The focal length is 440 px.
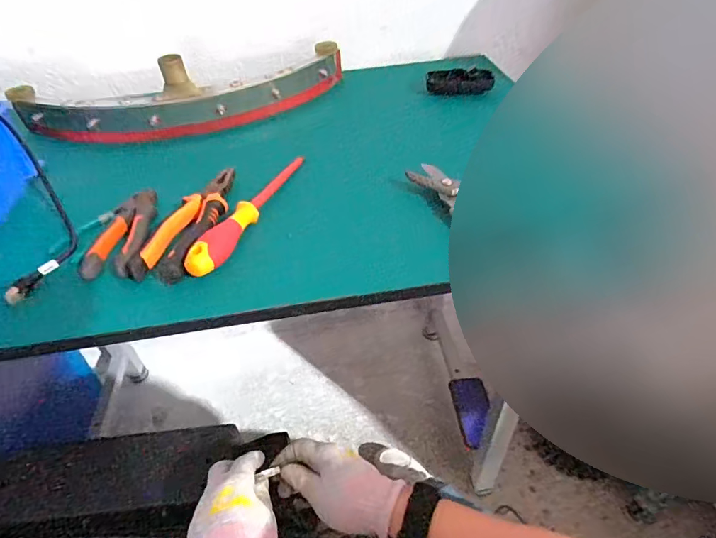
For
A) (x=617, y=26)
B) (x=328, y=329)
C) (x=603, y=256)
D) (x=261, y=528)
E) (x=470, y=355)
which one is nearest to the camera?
(x=261, y=528)

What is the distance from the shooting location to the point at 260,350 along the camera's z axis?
1323 mm

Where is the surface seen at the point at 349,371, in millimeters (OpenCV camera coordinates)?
(-26, 303, 1312)

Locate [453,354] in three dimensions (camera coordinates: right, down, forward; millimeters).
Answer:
(255, 229, 1189)

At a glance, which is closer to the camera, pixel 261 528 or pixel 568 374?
pixel 261 528

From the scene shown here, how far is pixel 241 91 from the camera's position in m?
0.691

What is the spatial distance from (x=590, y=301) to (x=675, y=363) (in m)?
0.178

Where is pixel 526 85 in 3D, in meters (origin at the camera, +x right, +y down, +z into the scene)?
(0.359, -0.390, 0.946)

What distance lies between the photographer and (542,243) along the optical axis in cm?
100.3

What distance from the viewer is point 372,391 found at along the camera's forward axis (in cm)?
125.7

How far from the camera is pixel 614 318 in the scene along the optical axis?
0.858 m

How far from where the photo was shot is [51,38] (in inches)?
32.10

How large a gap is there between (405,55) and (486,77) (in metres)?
0.214

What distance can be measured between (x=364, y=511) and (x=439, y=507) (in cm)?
6.6

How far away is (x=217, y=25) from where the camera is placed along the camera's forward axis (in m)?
0.874

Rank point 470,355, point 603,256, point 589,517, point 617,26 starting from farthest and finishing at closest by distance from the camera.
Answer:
point 470,355, point 589,517, point 603,256, point 617,26

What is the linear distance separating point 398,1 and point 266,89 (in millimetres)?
324

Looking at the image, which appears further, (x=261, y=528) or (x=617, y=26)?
(x=617, y=26)

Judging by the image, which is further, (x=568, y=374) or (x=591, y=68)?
(x=568, y=374)

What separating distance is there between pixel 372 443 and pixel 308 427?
0.587 ft

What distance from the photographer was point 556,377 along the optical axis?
3.516 ft

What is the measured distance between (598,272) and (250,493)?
2.599ft

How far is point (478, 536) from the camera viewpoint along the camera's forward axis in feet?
1.163
